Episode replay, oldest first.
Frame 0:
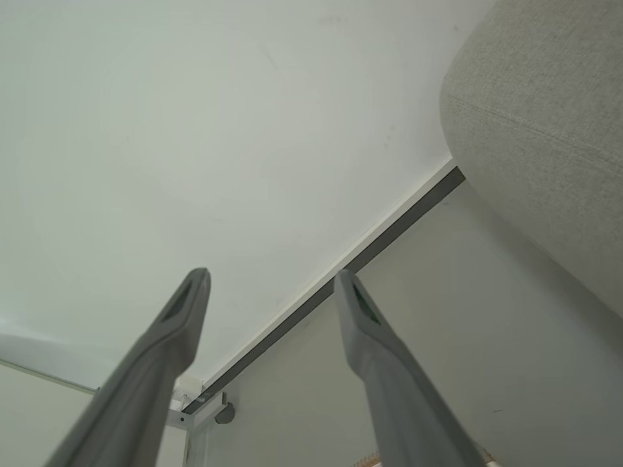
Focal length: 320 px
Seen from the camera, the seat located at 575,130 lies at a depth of 23 cm.
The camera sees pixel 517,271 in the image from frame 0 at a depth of 55 cm.
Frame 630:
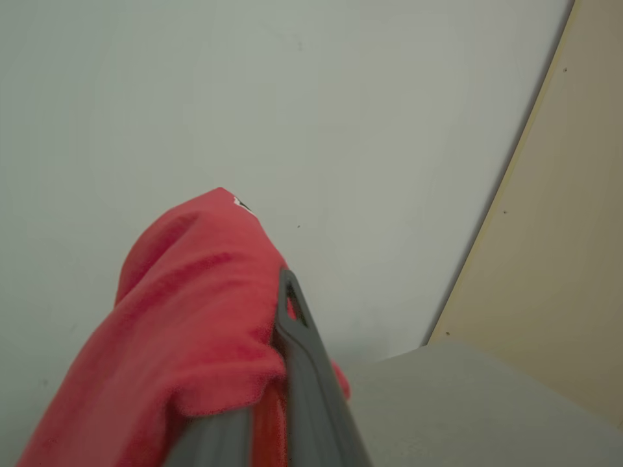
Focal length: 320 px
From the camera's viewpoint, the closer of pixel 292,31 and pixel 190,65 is pixel 190,65.
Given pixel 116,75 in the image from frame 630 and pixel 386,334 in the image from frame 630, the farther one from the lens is pixel 386,334 in the image from frame 630.
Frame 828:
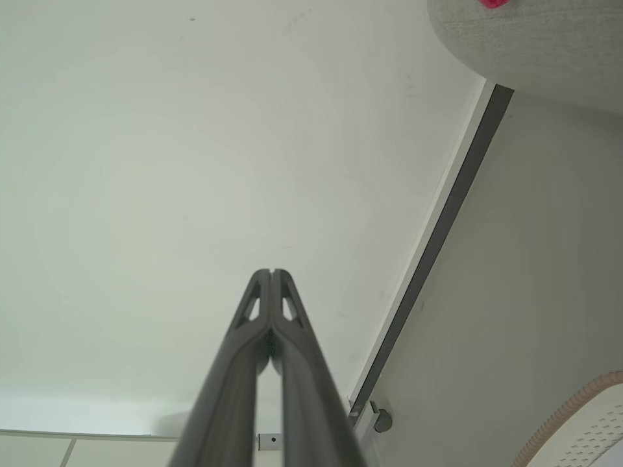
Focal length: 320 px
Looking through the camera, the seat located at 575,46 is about 22 cm away.
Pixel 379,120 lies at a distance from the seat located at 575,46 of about 43 cm.
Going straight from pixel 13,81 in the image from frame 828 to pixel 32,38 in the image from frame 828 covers 8 cm.
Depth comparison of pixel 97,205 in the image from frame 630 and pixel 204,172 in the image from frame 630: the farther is pixel 204,172 in the image from frame 630.
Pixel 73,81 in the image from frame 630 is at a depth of 32 cm.
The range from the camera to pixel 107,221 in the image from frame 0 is 66 cm.
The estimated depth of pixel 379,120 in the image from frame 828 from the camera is 63 cm.
